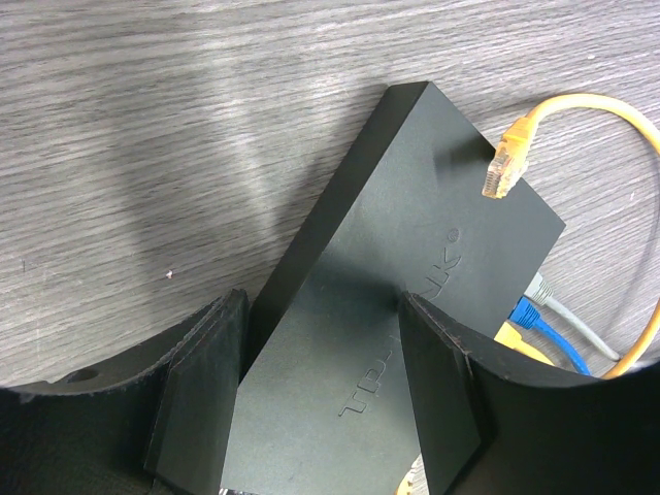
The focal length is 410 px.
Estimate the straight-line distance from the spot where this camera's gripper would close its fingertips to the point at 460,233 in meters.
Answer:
0.06

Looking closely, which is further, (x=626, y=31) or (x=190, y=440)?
(x=626, y=31)

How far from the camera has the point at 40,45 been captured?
0.11 metres

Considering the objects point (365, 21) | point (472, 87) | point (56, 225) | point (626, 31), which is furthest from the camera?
point (626, 31)

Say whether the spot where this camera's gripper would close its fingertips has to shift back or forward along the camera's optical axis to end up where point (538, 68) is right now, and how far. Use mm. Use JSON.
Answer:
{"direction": "forward", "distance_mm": 30}

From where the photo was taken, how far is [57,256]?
0.12 m

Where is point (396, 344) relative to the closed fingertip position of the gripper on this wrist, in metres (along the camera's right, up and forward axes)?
(0.029, -0.019, 0.010)

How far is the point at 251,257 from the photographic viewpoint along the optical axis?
0.492ft

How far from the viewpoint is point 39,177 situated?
117 mm

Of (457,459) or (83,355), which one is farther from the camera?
(83,355)

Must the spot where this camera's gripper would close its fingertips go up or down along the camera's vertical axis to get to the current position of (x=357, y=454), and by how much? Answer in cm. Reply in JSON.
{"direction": "down", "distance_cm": 6.6}

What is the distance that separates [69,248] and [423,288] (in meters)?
0.12

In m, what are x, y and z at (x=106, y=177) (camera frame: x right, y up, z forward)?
(-0.069, 0.022, 0.124)

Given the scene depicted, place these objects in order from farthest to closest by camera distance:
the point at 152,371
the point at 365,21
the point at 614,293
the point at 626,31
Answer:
1. the point at 614,293
2. the point at 626,31
3. the point at 365,21
4. the point at 152,371

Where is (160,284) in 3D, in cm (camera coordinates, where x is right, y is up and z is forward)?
(-5.9, -1.2, 13.9)

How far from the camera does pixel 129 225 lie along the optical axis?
0.426 ft

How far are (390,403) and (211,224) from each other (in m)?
0.10

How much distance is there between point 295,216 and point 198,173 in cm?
3.8

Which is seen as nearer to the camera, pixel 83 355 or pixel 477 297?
pixel 83 355

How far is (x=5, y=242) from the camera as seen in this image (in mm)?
118

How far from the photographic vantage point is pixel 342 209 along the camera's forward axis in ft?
0.45

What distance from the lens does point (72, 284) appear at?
0.13 meters

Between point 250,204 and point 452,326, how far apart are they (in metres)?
0.08

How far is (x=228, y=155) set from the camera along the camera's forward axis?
0.14m

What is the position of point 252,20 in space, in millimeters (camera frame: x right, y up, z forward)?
(-25, 73, 127)

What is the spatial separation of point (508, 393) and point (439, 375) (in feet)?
0.12

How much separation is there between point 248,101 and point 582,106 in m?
0.16
